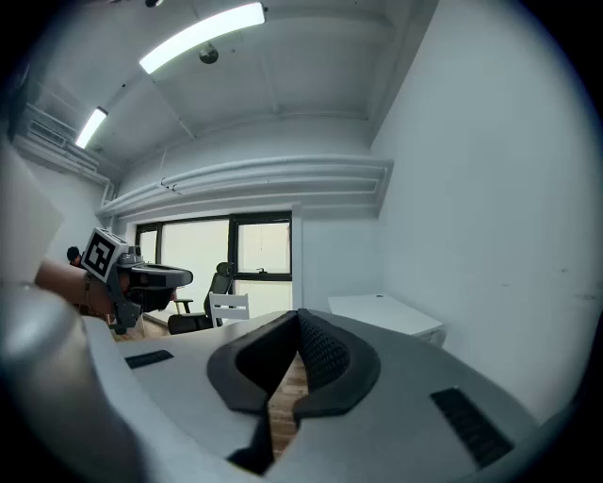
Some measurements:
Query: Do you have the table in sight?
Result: Yes
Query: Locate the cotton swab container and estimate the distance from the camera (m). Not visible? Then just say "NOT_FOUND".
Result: NOT_FOUND
